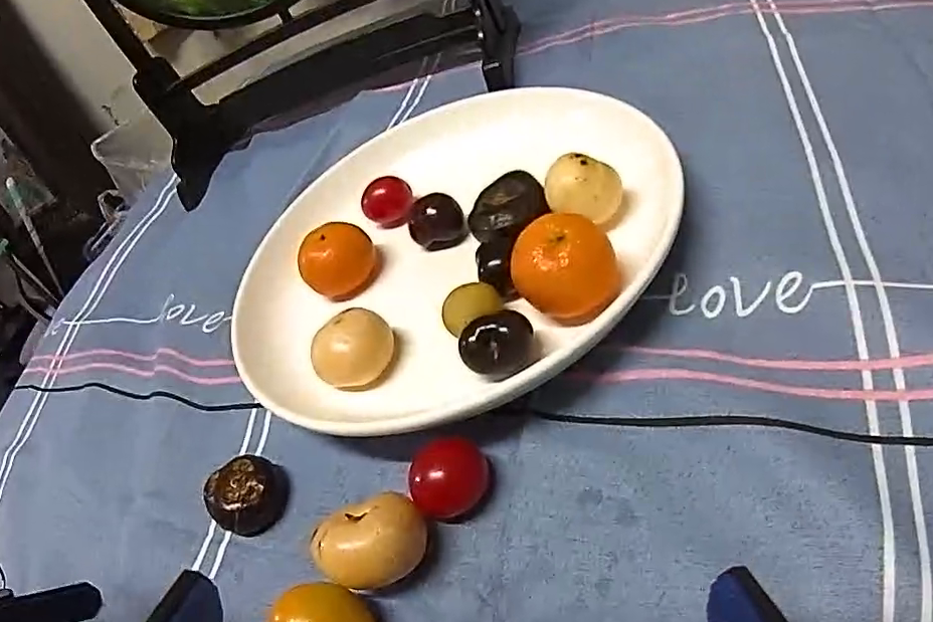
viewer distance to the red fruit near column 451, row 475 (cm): 23.6
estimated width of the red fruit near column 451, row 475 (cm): 3.3
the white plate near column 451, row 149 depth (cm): 38.2
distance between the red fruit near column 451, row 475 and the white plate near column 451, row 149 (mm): 244
